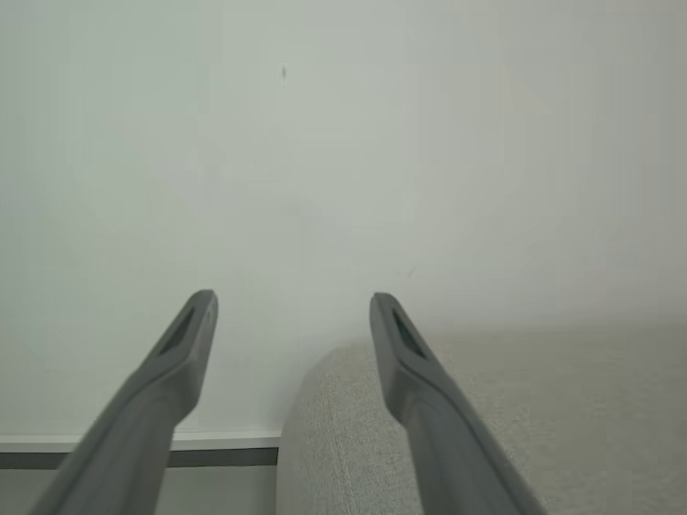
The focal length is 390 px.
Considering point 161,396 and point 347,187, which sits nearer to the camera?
point 161,396

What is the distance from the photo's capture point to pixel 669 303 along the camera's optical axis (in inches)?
25.45

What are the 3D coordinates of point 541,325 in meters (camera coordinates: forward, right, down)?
(0.623, 0.299, 0.105)

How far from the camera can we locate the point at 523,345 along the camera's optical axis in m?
0.391

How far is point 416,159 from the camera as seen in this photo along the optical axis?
1.618 ft

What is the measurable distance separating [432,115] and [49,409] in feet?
2.232

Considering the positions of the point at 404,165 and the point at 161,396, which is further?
the point at 404,165

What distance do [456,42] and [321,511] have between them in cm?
47.8

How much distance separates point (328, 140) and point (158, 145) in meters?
0.196

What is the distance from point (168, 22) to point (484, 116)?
0.367 metres

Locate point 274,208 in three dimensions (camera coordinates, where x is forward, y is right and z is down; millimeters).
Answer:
(481, -88, -61)

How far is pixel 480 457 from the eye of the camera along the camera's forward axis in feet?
0.212

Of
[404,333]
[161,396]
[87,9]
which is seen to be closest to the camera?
[161,396]

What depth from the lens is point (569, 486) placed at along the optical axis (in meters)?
0.244

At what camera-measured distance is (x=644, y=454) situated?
0.265 m

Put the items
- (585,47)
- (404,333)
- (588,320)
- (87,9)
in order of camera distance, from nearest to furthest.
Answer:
(404,333)
(87,9)
(585,47)
(588,320)

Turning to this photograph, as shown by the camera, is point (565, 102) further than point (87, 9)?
Yes

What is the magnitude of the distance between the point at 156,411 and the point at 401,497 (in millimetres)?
228

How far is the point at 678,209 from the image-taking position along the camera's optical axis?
0.582 meters

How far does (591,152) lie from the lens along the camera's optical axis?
0.529 m

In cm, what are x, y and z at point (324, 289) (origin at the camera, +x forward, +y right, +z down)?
(53.6, -3.0, 4.5)

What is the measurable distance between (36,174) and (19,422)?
15.70 inches

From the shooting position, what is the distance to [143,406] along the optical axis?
0.067 metres
